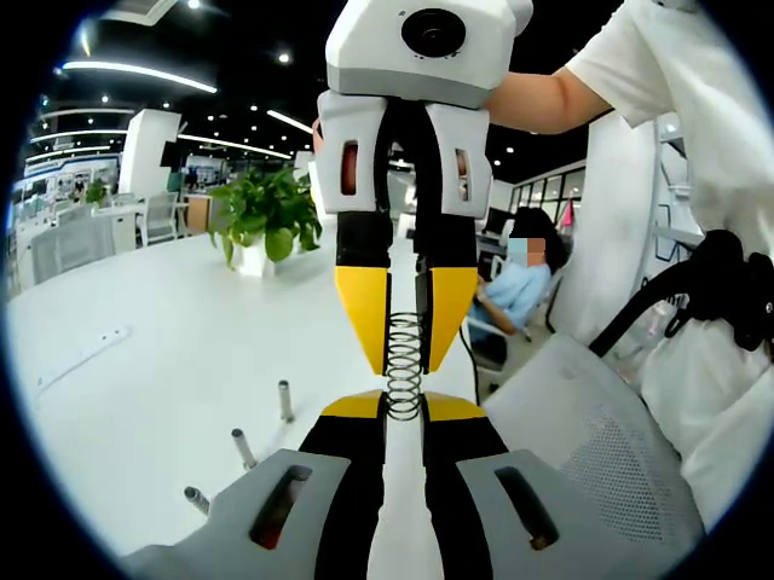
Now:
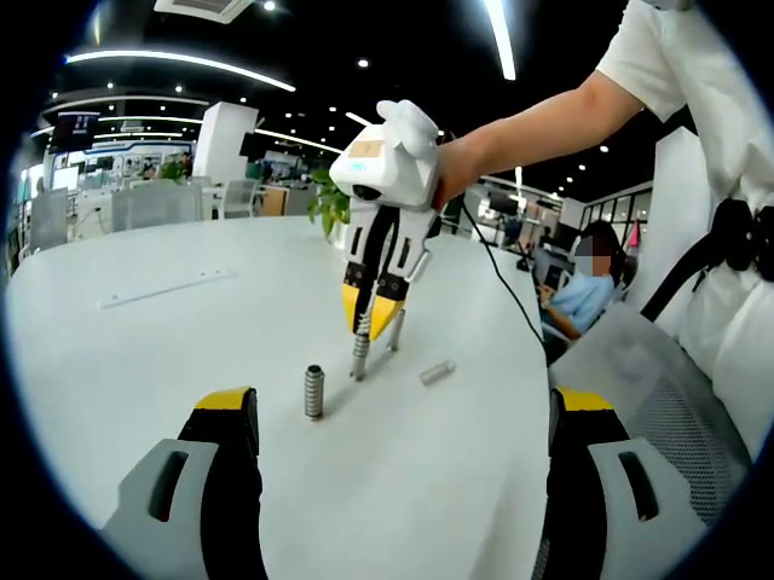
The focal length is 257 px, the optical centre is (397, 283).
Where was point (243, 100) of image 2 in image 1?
[166, 106]
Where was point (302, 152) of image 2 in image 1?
[227, 155]
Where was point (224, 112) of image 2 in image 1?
[147, 121]
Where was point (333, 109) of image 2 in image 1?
[254, 108]
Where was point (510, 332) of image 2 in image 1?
hidden
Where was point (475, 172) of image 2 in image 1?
moved
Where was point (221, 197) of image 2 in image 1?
[143, 215]
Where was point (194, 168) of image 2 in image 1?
[120, 183]
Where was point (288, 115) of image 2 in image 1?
[210, 118]
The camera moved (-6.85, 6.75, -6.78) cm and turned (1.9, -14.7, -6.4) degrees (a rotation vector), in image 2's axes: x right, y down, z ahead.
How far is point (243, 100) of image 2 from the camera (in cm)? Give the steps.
In image 1: (166, 106)
Lens distortion: too large to triangulate
Estimated depth: about 377.0 cm
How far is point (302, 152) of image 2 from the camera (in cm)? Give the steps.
In image 1: (227, 155)
Lens distortion: too large to triangulate
Estimated depth: about 583.6 cm
